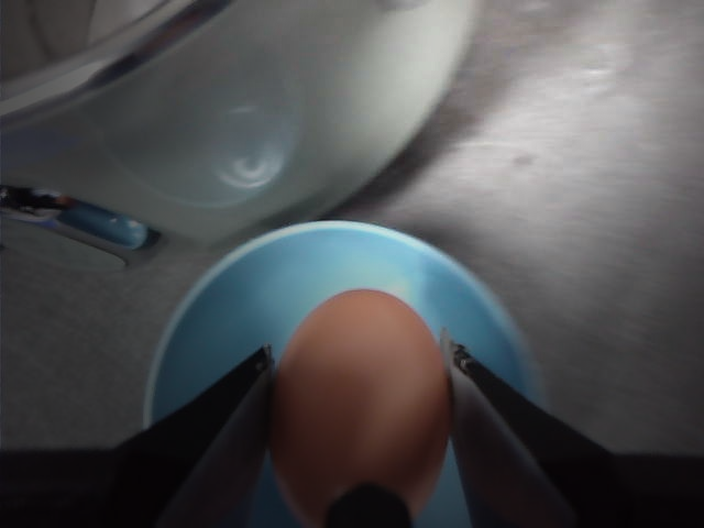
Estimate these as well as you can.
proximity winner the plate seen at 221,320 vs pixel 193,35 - Pixel 193,35.
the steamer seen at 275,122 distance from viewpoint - 0.125 m.
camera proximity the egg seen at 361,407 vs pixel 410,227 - The egg seen at 361,407.
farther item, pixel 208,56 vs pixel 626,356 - Pixel 626,356.
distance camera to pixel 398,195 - 0.216 m.
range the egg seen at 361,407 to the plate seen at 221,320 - 0.102 m.
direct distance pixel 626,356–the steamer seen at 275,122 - 0.158 m.
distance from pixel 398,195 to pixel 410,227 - 0.015 m.
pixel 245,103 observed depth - 0.114 m.
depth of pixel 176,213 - 0.143 m.
